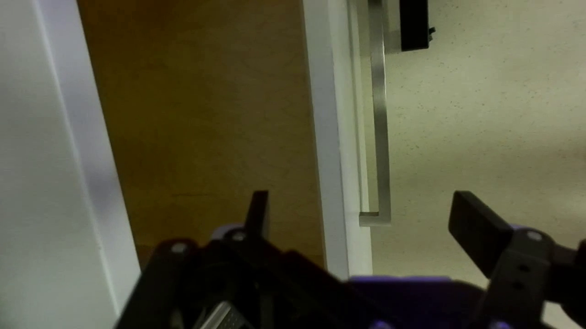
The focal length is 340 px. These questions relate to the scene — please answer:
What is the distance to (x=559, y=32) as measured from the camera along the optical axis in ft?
3.041

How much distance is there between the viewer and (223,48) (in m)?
0.405

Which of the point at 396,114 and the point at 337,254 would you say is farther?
the point at 396,114

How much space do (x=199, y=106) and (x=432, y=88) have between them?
83.3 cm

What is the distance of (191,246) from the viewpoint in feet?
0.358

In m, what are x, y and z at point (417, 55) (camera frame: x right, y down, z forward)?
(0.370, -0.336, 1.028)

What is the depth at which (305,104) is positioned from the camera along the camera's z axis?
1.286 feet

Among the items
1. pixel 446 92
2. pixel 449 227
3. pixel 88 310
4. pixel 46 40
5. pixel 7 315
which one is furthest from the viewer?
pixel 446 92

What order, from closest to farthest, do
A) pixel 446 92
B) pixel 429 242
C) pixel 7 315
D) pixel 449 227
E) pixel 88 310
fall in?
pixel 449 227 < pixel 88 310 < pixel 7 315 < pixel 446 92 < pixel 429 242

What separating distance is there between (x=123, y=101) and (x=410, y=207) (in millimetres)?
984

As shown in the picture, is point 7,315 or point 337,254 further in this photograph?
point 7,315

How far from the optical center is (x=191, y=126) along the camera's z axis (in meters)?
0.451

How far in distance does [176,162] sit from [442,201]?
3.102 ft

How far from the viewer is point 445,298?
0.291 ft

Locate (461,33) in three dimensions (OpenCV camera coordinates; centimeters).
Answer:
(48.2, -38.6, 98.2)

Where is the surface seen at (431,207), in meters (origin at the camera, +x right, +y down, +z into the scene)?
(0.466, 0.146, 1.154)

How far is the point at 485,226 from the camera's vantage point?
0.131m

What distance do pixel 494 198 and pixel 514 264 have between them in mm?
1152

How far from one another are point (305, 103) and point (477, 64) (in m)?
0.830

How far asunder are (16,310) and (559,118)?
1279 mm

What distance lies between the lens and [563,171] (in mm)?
1013

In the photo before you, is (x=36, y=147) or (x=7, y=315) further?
(x=7, y=315)

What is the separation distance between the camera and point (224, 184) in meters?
0.459
